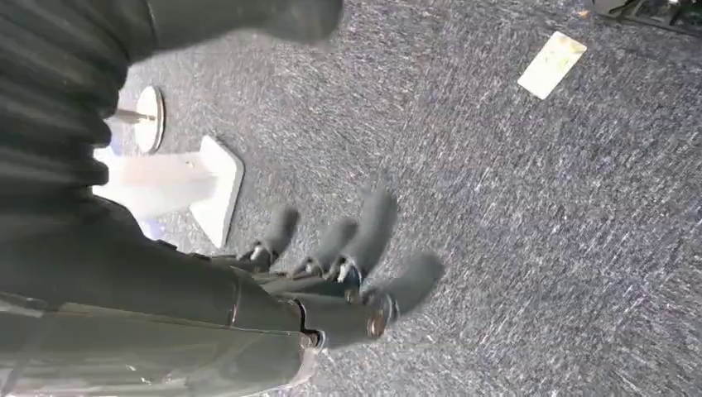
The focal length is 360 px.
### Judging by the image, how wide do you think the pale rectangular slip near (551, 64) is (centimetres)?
5.6

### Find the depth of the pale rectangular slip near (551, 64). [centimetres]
55.0

